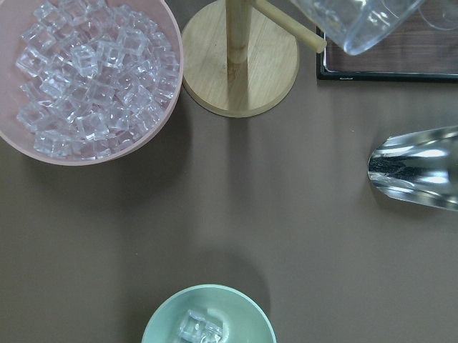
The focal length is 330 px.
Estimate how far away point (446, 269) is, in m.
0.39
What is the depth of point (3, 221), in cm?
39.3
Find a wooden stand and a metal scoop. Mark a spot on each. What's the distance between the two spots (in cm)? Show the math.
Wooden stand: pixel (239, 79), depth ≈ 40.1 cm
Metal scoop: pixel (419, 168), depth ≈ 37.9 cm
Gap across the image ≈ 23.3 cm
Depth gap = 40.1 - 37.9 = 2.2 cm
Total distance = √(gap across the image² + depth gap²) = √(23.3² + 2.2²) = 23.4 cm
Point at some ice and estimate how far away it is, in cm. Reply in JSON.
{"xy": [198, 328], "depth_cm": 36.9}
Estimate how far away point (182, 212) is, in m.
0.40
